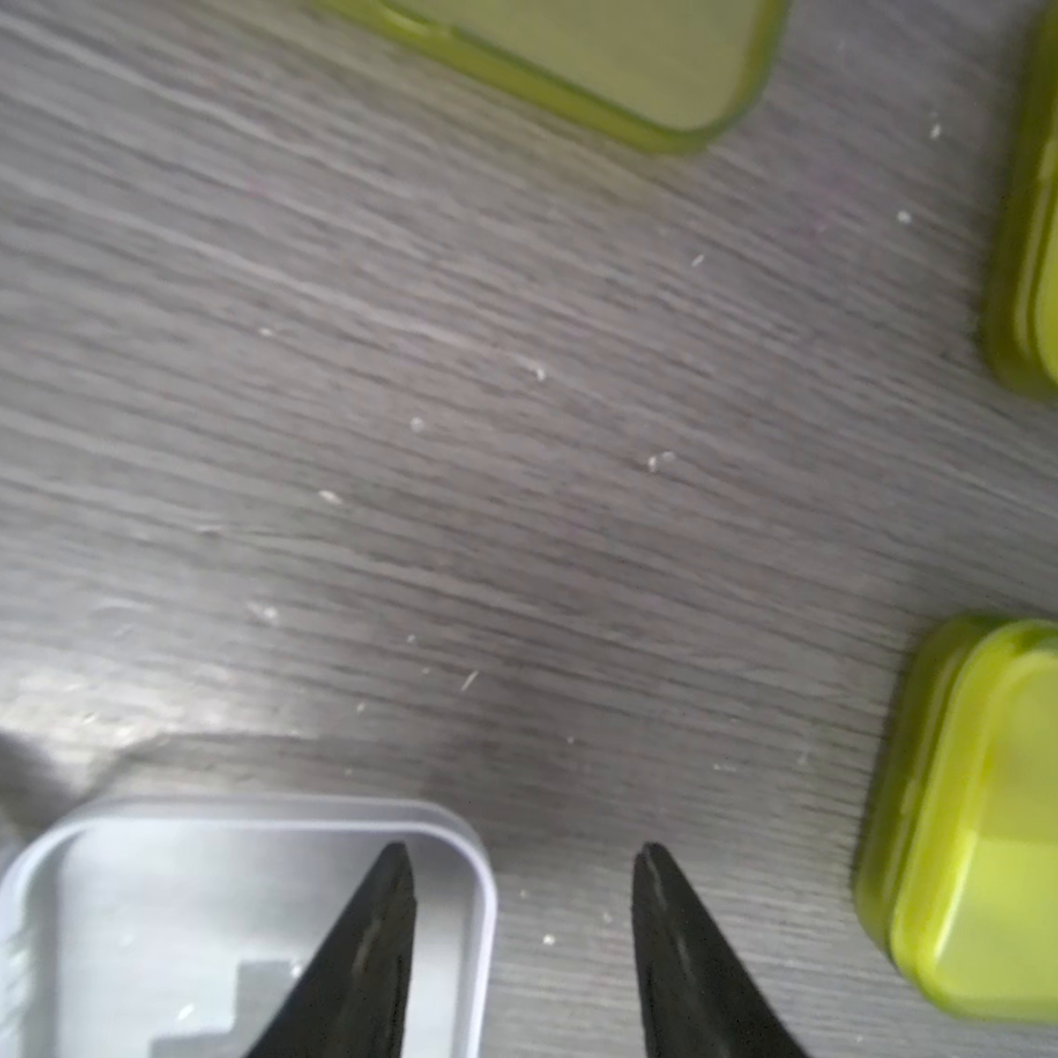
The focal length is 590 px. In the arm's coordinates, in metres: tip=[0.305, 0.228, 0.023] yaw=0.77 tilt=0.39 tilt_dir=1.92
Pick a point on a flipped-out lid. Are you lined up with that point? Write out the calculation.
Flipped-out lid: pixel (128, 942)
Going straight down, the gripper lands at: (535, 828)
Error right in the image ≈ -0.067 m
Error up in the image ≈ -0.012 m
Image right, in the arm's axes = (cos(yaw), sin(yaw)) = (cos(0.77), sin(0.77)) = (0.718, 0.696)
Image up, in the arm's axes = (-sin(yaw), cos(yaw)) = (-0.696, 0.718)
Move = error right × image right + error up × image up = -0.067 × (0.718, 0.696) + (-0.012) × (-0.696, 0.718) = (-0.040, -0.055) m
Goal = tip + move = (0.305, 0.228) + (-0.040, -0.055) = (0.265, 0.173) m
Distance to move = √((-0.040)² + (-0.055)²) = 0.068 m
Lined up (within 0.02 m)? 0.068 ≥ 0.02, so no
